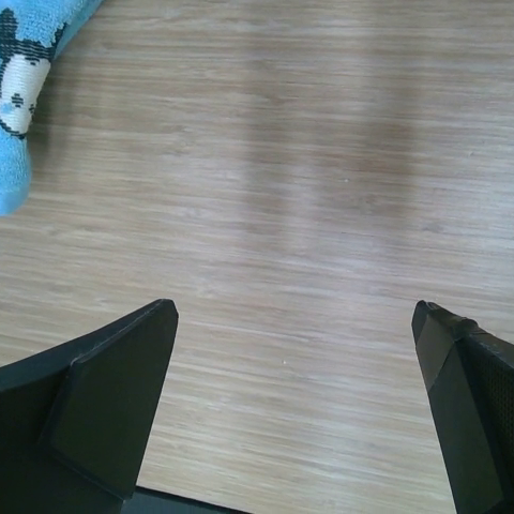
Question: Lateral offset direction of the blue towel at (10, 40) relative to the TCP: left or right?
Answer: left

Question: Give the depth of the blue towel at (10, 40) relative to the camera.
Answer: 184 mm

